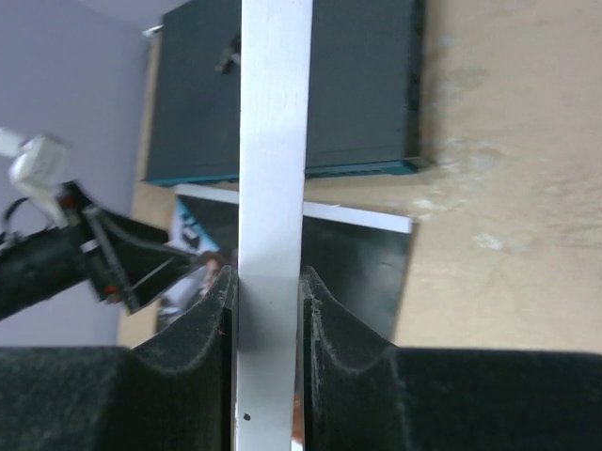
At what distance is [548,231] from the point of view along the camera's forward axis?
1.185 ft

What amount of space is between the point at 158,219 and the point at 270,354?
0.606 metres

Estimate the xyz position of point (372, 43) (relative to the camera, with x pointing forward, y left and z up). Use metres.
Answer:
(0.432, -0.073, 0.189)

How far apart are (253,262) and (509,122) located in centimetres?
34.7

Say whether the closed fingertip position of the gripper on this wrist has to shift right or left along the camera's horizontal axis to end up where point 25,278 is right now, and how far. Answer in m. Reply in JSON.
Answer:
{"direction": "left", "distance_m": 0.218}

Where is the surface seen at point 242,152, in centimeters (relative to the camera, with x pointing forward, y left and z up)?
(12.5, 1.8, 2.2)

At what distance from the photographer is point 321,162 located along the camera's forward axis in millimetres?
454

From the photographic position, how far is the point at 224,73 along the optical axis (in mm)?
563

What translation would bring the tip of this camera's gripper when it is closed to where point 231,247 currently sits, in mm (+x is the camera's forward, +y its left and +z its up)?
(426, 87, -14)

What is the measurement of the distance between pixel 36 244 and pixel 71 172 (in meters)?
0.431

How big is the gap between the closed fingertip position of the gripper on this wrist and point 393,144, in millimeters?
294

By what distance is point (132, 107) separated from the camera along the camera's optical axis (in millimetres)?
794

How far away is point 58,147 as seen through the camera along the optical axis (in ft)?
1.038

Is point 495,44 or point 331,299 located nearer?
point 331,299

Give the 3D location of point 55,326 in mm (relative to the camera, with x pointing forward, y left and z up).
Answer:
(687, 436, -179)

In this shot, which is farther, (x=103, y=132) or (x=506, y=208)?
(x=103, y=132)

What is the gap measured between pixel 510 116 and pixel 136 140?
26.49 inches

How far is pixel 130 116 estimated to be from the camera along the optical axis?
79.0 centimetres

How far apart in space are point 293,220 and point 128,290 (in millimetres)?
266

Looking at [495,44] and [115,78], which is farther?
[115,78]

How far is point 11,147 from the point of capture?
314 millimetres

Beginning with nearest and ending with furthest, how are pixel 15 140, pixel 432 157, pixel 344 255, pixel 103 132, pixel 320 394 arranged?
1. pixel 320 394
2. pixel 15 140
3. pixel 432 157
4. pixel 344 255
5. pixel 103 132

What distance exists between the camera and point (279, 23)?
119 mm

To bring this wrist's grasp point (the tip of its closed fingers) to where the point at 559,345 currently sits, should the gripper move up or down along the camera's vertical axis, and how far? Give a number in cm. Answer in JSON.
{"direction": "down", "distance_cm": 8.2}

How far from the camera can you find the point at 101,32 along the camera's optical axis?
0.738 meters

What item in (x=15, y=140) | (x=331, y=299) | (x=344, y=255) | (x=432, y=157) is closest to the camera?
(x=331, y=299)

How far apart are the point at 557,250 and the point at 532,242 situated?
1.9cm
